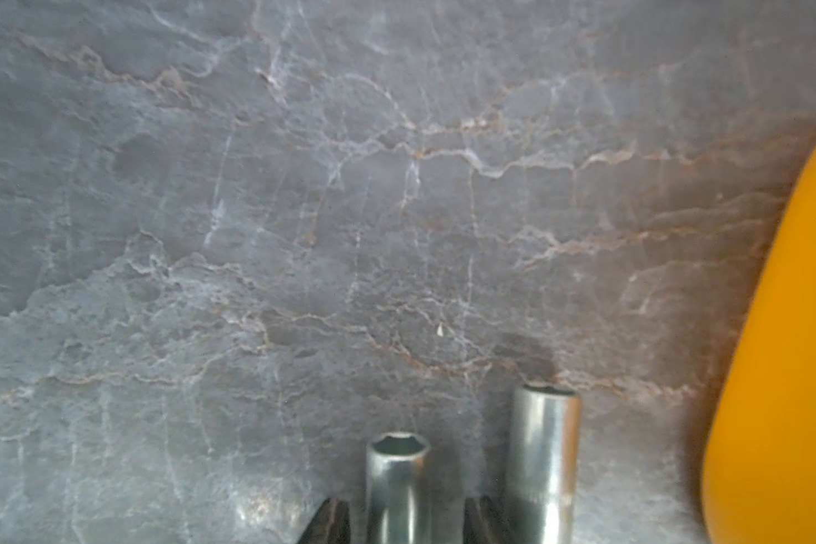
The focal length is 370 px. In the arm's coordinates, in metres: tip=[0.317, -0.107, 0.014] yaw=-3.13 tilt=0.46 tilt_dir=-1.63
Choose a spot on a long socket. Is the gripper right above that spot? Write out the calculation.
Long socket: pixel (398, 488)
Spot straight below the gripper: (404, 513)
Offset right in the image ≈ -0.001 m
Offset up in the image ≈ 0.008 m
Image right, in the arm's axes = (cos(yaw), sin(yaw)) = (cos(-3.13), sin(-3.13)) = (-1.000, -0.012)
Image up, in the arm's axes = (-sin(yaw), cos(yaw)) = (0.012, -1.000)
Move = offset right × image right + offset up × image up = -0.001 × (-1.000, -0.012) + 0.008 × (0.012, -1.000) = (0.001, -0.008) m
Target = tip + move = (0.317, -0.107) + (0.001, -0.008) = (0.318, -0.115) m
Distance to move = √(0.001² + (-0.008)²) = 0.008 m
Lined up (within 0.02 m)? 0.008 < 0.02, so yes
